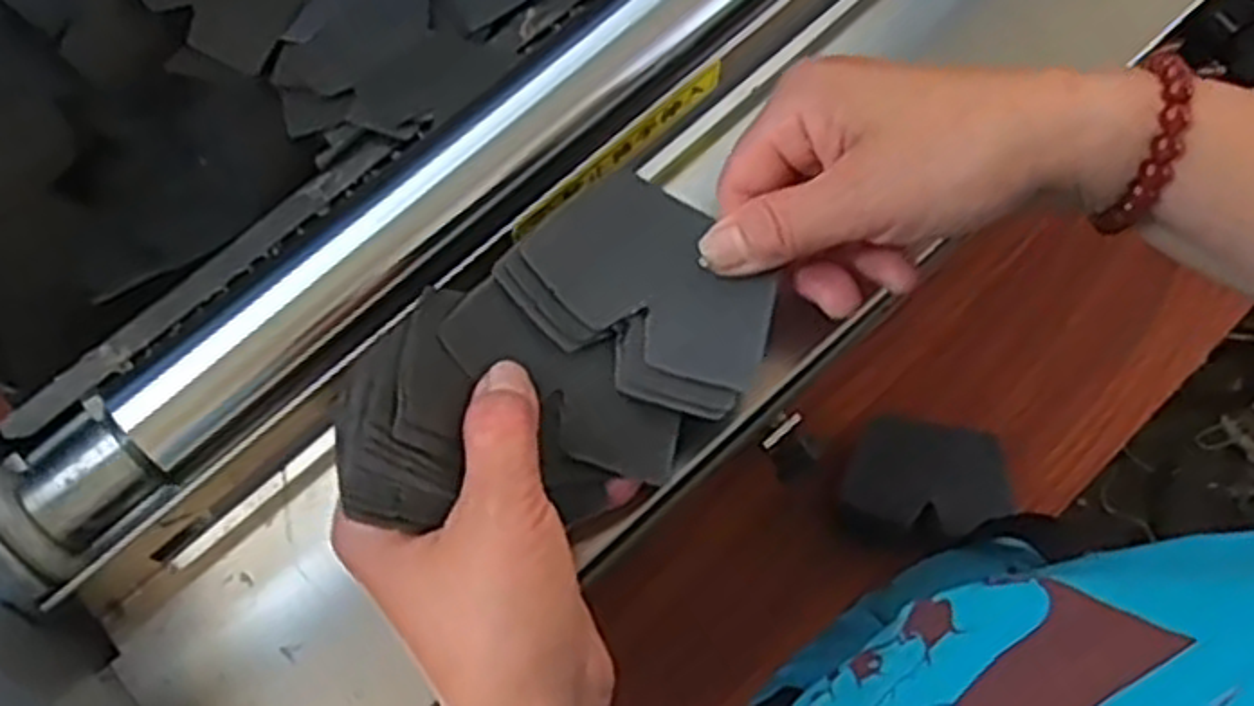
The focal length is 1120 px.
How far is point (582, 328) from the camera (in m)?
0.325
